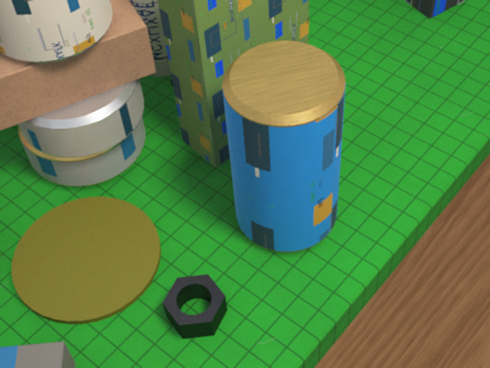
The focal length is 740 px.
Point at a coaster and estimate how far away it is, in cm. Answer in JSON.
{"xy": [86, 260], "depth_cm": 46.7}
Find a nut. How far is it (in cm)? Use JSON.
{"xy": [188, 293], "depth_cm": 44.2}
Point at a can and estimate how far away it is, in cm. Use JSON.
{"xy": [285, 142], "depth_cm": 38.4}
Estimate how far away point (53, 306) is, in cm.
44.7
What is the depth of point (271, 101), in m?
0.380
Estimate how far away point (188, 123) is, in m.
0.507
